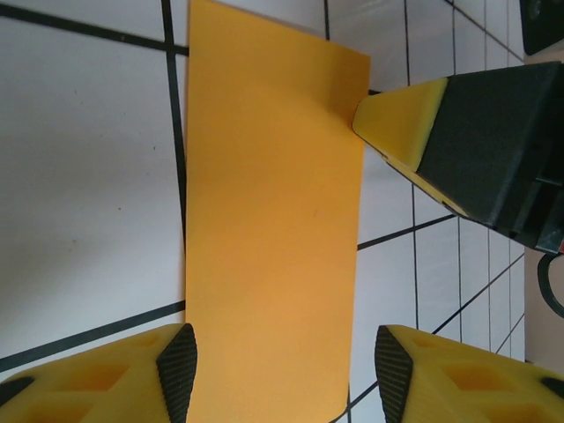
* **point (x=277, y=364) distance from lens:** 17.6 cm.
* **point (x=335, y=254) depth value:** 20.7 cm.
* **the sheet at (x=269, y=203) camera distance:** 16.9 cm.
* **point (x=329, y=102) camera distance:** 19.8 cm.
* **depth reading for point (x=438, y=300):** 31.7 cm.
